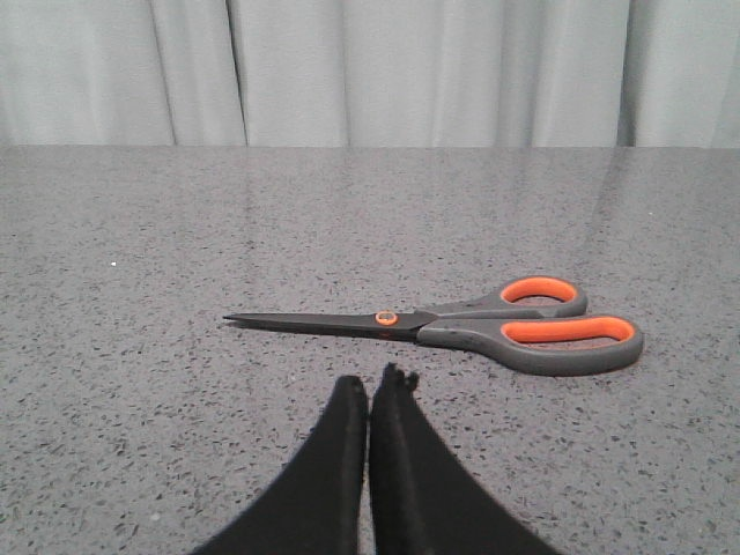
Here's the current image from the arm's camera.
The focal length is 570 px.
Q: Are the camera and the spot at pixel column 355, row 495 less than 4 inches apart?
A: yes
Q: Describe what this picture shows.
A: A pair of scissors with grey and orange handles lies closed on a speckled grey surface, with a pale curtain behind and dark gripper fingers at the bottom edge.
Q: between the scissors at column 461, row 328 and the spot at pixel column 50, row 75 which is further from camera
A: spot at pixel column 50, row 75
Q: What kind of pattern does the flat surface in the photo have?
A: It has a fine speckled pattern, like granite.
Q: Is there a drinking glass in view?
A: No, there isn't.
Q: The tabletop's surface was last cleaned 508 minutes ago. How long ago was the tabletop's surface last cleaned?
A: 508 minutes ago
Q: Say the depth of the spot at pixel column 672, row 409. [inches] Leave out the unit.
A: 9.5
